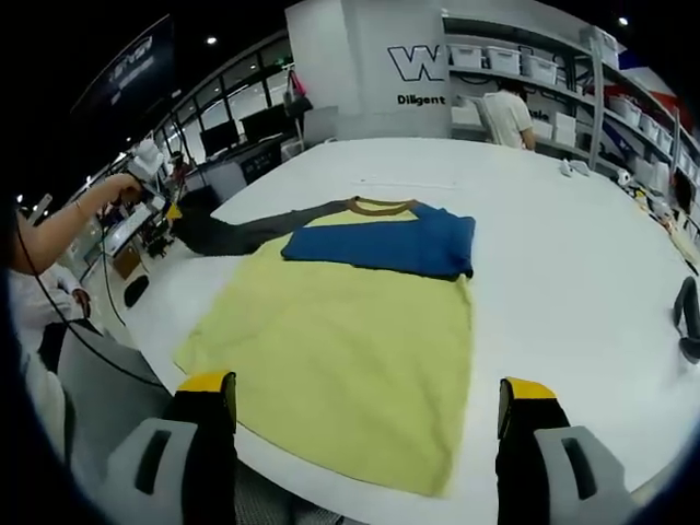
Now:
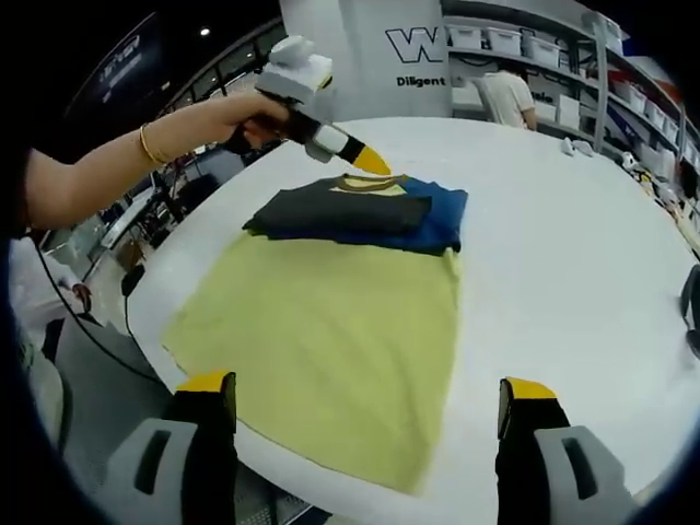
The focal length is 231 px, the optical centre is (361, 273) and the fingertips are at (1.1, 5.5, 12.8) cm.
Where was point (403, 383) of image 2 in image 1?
[421, 397]
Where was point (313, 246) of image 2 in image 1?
[329, 269]
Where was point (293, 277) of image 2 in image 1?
[312, 300]
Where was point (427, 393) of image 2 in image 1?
[446, 406]
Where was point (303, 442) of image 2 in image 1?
[325, 455]
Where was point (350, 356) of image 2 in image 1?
[372, 374]
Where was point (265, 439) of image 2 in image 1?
[284, 451]
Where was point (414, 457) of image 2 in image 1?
[436, 464]
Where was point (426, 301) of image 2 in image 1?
[442, 323]
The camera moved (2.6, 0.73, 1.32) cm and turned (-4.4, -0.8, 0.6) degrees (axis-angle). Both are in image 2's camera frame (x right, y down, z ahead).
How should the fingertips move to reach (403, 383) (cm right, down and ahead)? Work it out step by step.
In image 1: (421, 397)
Lens distortion: too large to triangulate
Depth by eye: about 16.9 cm
Right of the camera: about 3.3 cm
Down from the camera: about 8.9 cm
From the fingertips = (right, down, depth) - fingertips = (3.3, 8.9, 16.9) - (1.1, 5.5, 12.8) = (2.2, 3.4, 4.1) cm
Would closing now pinch that exact spot? no
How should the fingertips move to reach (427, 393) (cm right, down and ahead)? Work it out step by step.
In image 1: (446, 406)
Lens distortion: too large to triangulate
Depth by eye: about 16.0 cm
Right of the camera: about 5.2 cm
Down from the camera: about 9.5 cm
From the fingertips = (right, down, depth) - fingertips = (5.2, 9.5, 16.0) - (1.1, 5.5, 12.8) = (4.1, 4.0, 3.2) cm
Would closing now pinch that exact spot? no
